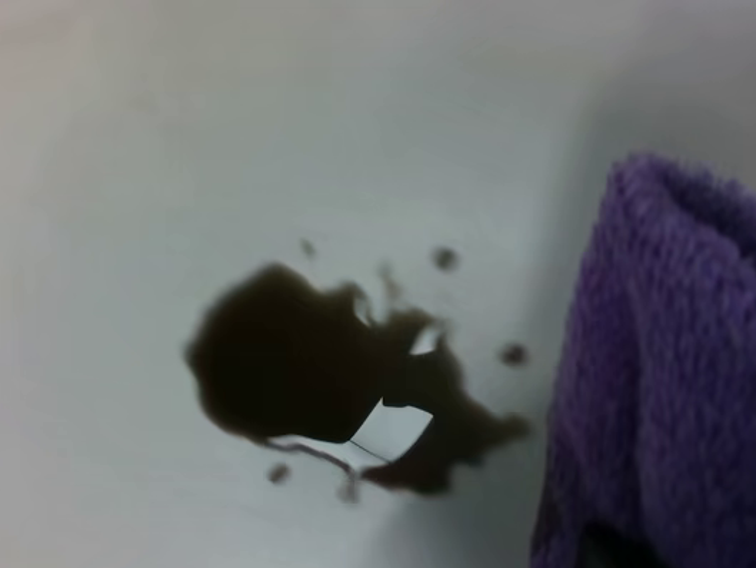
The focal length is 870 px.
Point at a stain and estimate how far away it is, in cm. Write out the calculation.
Location: (282, 356)
Edge pixels: (200, 328), (519, 437)
Span in the image = √((519 − 200)² + (437 − 328)²) = 337 px
True span ≈ 6.7 cm
Depth = focal length × true span / span in the image = 870 × 6.7 / 337 = 17.3 cm
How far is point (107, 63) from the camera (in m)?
0.170
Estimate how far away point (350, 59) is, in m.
0.161
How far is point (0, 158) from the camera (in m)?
0.178
